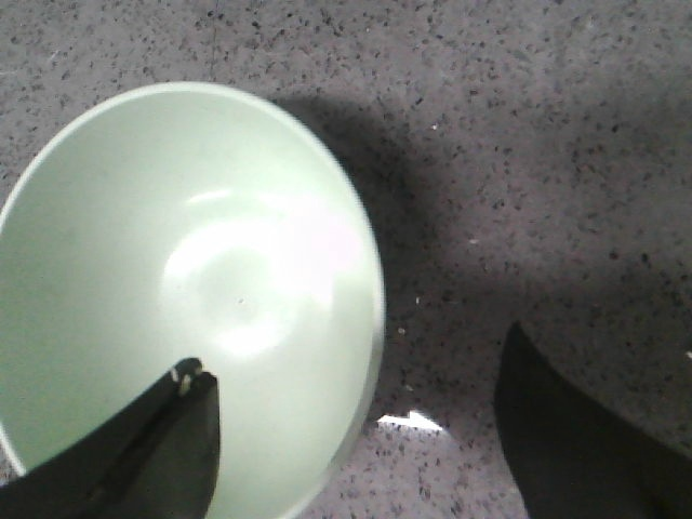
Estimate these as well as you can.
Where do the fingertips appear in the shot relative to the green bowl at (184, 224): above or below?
Below
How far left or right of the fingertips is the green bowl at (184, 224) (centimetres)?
Left 6.4 cm
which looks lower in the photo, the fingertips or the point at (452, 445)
The point at (452, 445)
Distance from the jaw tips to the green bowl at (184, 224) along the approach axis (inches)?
About 4.0 in
